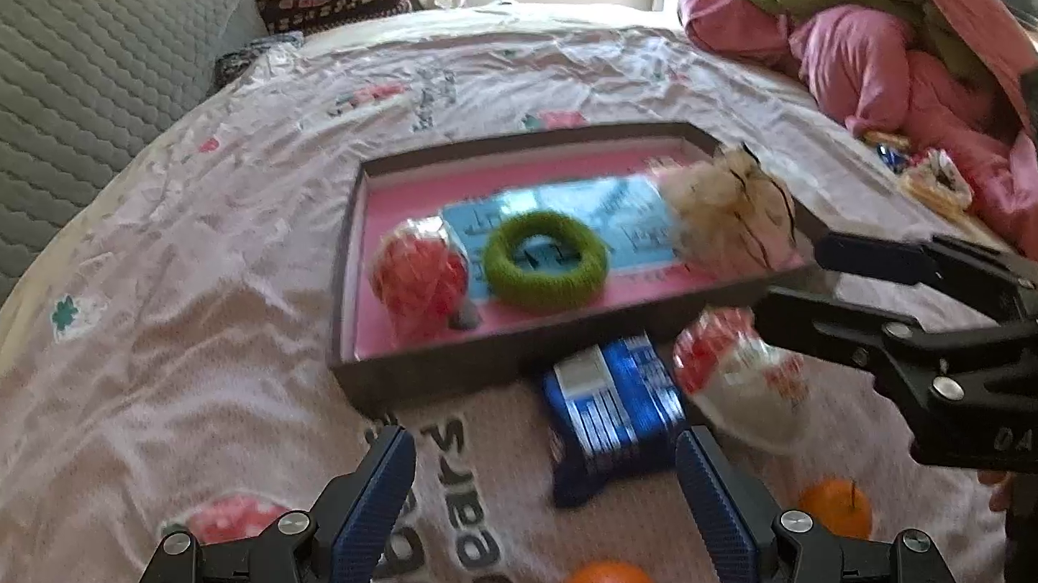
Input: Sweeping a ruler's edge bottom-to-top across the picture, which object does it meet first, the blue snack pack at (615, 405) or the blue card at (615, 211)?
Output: the blue snack pack
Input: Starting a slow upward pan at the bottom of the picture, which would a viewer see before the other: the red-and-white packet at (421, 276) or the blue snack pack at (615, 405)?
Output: the blue snack pack
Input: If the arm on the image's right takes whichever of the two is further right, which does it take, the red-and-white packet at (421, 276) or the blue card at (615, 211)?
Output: the blue card
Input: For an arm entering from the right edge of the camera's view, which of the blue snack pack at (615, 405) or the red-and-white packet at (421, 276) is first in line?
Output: the blue snack pack
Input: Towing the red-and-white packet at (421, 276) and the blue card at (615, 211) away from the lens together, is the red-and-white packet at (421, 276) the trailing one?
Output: yes
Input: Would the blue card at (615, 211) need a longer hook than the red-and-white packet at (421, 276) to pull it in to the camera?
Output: yes
